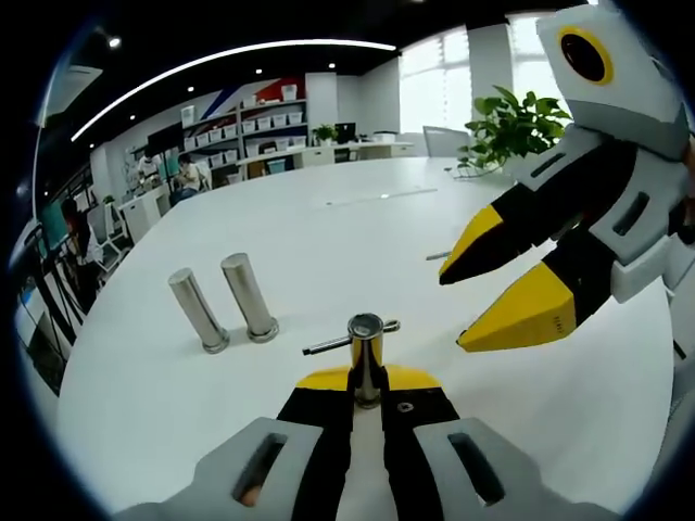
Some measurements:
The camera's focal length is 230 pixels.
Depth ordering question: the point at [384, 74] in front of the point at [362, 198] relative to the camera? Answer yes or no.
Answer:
No.
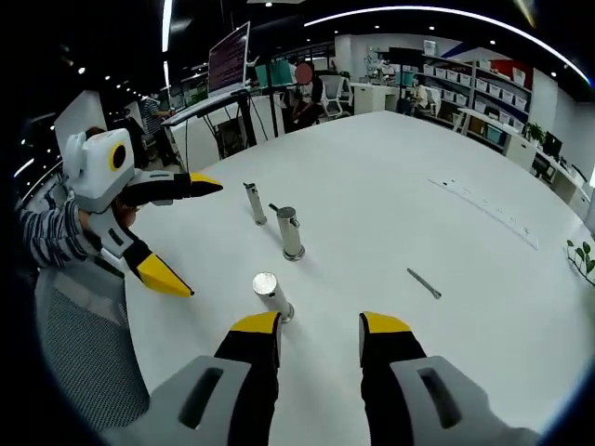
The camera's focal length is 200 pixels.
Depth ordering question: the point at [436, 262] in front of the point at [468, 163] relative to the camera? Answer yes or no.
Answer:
Yes.
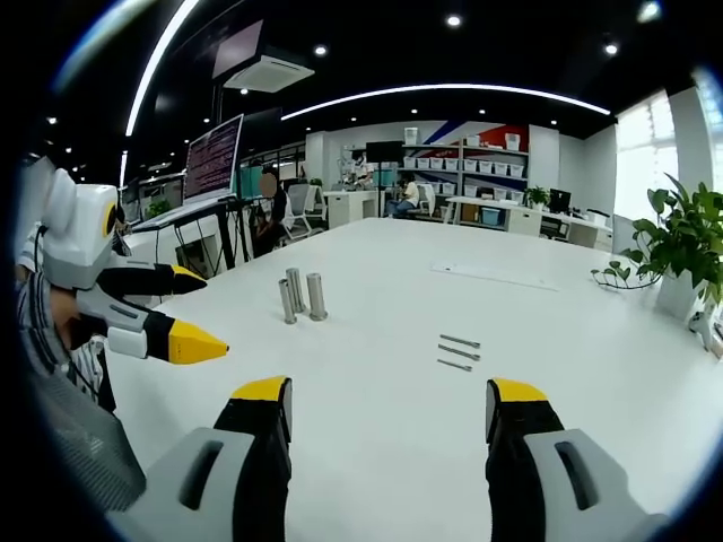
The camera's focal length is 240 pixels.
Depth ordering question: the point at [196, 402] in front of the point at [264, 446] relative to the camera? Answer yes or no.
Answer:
No.
